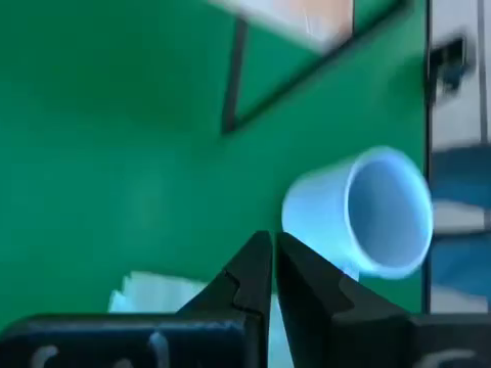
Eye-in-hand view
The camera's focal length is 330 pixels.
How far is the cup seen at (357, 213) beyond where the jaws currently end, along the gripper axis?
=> Only counting the approach direction, the cup seen at (357, 213) is forward of the fingertip plane by 17.6 cm.
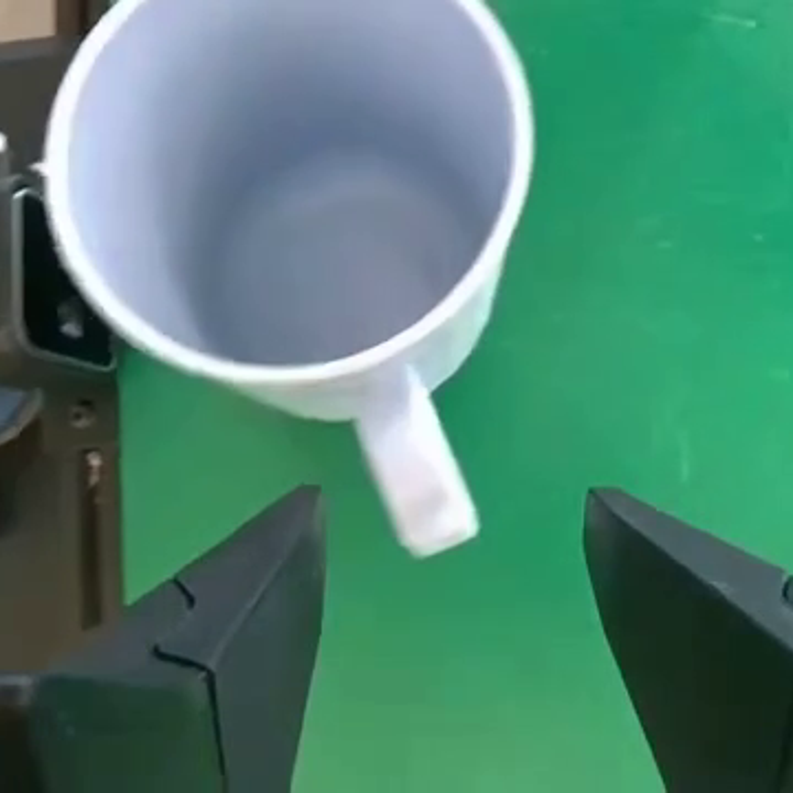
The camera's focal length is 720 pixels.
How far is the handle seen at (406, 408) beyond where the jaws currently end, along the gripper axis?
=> Only counting the approach direction, the handle seen at (406, 408) is forward of the fingertip plane by 2.5 cm.
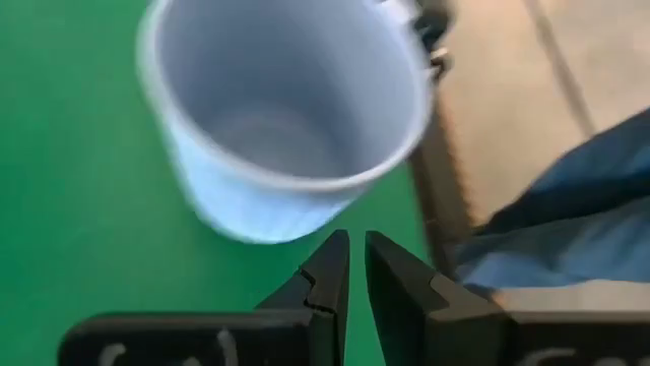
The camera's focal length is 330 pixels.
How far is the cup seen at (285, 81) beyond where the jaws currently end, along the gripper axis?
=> Only counting the approach direction, the cup seen at (285, 81) is forward of the fingertip plane by 7.2 cm.
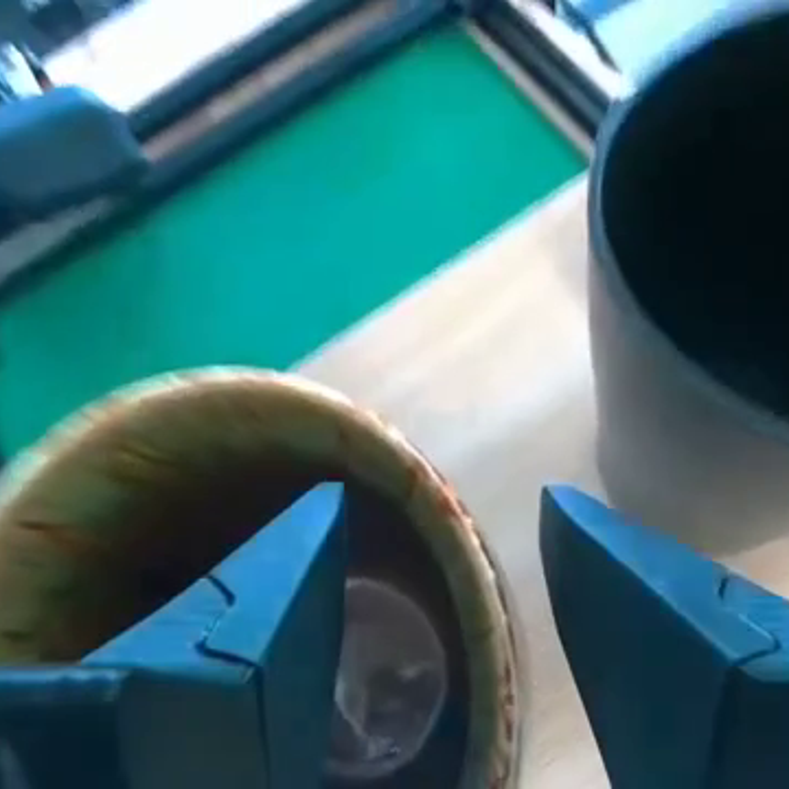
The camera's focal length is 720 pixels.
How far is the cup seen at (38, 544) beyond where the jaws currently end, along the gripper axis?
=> Only counting the approach direction, the cup seen at (38, 544) is forward of the fingertip plane by 1.4 cm.
